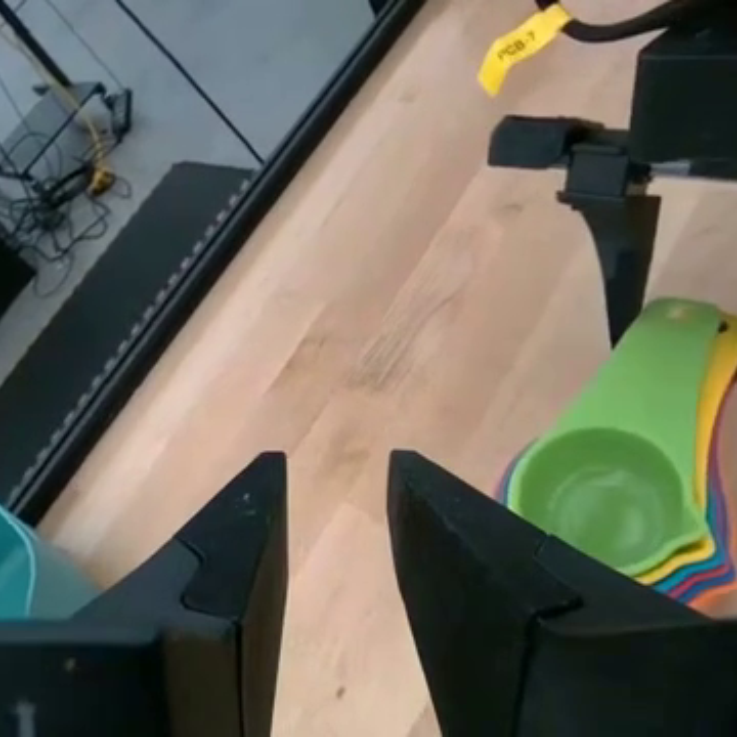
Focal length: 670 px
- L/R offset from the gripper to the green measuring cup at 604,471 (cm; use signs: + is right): +12.1
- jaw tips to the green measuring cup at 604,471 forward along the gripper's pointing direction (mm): 139
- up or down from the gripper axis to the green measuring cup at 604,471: down
